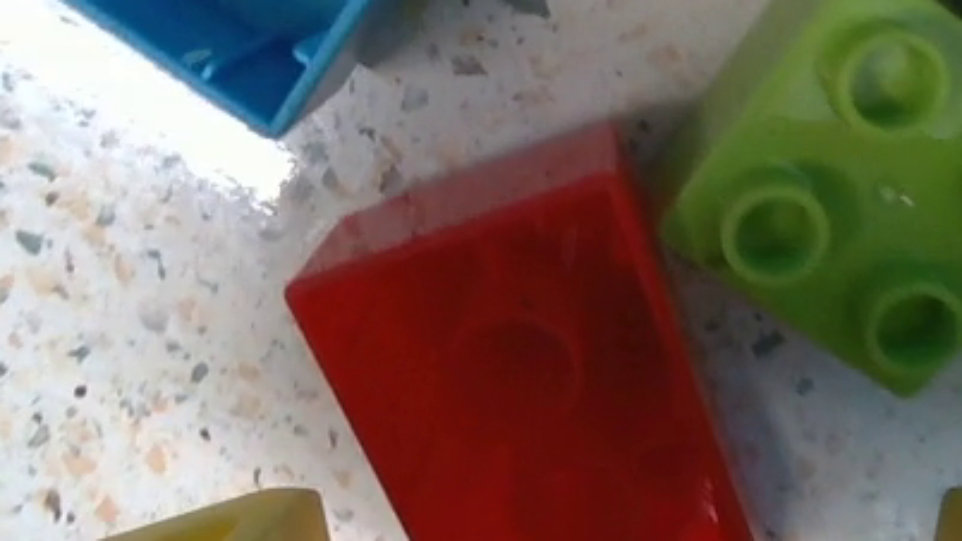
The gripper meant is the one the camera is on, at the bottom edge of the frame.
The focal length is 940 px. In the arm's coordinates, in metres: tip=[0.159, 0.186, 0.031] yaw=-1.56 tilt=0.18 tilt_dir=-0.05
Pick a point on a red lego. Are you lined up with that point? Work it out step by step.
Red lego: at (486, 319)
Going straight down, the gripper lands at: (630, 534)
Offset right in the image: about -0.014 m
Offset up in the image: about 0.023 m
Image right, in the arm's axes = (cos(yaw), sin(yaw)) = (cos(-1.56), sin(-1.56)) = (0.011, -1.000)
Image up, in the arm's axes = (-sin(yaw), cos(yaw)) = (1.000, 0.011)
Move = offset right * image right + offset up * image up = -0.014 * (0.011, -1.000) + 0.023 * (1.000, 0.011) = (0.023, 0.014) m
New position = tip + move = (0.159, 0.186) + (0.023, 0.014) = (0.182, 0.200) m
Length of the move = sqrt(0.023^2 + 0.014^2) = 0.027 m
Lined up (within 0.02 m)? 0.027 >= 0.02, so no
